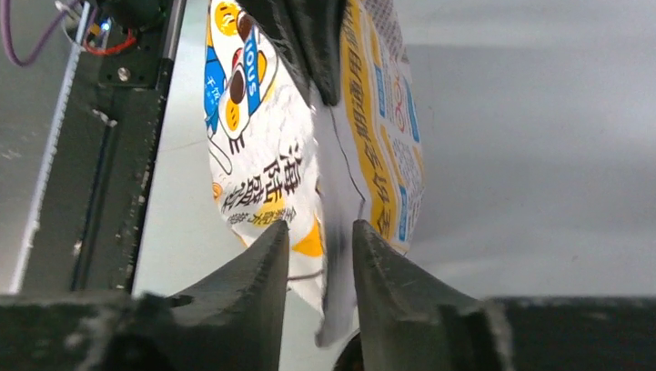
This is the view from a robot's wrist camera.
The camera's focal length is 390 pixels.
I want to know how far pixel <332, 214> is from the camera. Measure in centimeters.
15.7

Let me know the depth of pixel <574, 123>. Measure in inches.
16.9

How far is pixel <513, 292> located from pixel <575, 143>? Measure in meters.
0.176

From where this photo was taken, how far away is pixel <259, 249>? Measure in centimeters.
11.1

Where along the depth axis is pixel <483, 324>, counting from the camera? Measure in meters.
0.034

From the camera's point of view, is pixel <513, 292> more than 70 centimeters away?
no

